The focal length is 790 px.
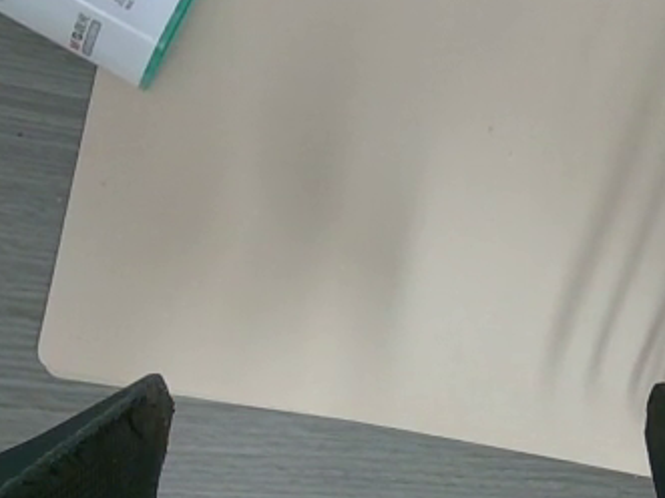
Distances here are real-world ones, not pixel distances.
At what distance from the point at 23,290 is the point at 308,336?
0.301 ft

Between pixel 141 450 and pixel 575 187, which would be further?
pixel 575 187

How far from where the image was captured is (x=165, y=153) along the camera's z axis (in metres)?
0.26

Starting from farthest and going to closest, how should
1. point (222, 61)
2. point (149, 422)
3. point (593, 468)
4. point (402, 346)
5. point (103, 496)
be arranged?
point (593, 468), point (402, 346), point (222, 61), point (149, 422), point (103, 496)

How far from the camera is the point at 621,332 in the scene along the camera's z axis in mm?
291

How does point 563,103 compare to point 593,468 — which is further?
point 593,468

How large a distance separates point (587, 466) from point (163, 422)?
219 millimetres

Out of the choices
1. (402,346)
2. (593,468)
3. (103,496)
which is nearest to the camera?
(103,496)

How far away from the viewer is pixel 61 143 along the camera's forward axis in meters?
0.26

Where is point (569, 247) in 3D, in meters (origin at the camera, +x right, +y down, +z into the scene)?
(0.088, -0.001, 0.286)

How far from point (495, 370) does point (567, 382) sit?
30mm

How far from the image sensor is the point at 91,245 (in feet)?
0.86

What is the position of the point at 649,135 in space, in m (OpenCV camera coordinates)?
(0.118, -0.042, 0.283)

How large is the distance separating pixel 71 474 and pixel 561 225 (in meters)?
0.21

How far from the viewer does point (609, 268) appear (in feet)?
0.94

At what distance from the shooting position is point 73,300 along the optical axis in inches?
10.39

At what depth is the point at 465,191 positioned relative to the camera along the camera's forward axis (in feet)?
0.91

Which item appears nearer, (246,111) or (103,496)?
(103,496)

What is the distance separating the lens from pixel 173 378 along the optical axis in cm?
27.3

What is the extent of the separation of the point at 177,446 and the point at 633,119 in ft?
0.66

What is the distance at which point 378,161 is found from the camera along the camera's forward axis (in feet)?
0.90

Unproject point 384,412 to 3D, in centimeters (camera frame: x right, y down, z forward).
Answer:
(1.9, 6.0, 28.5)
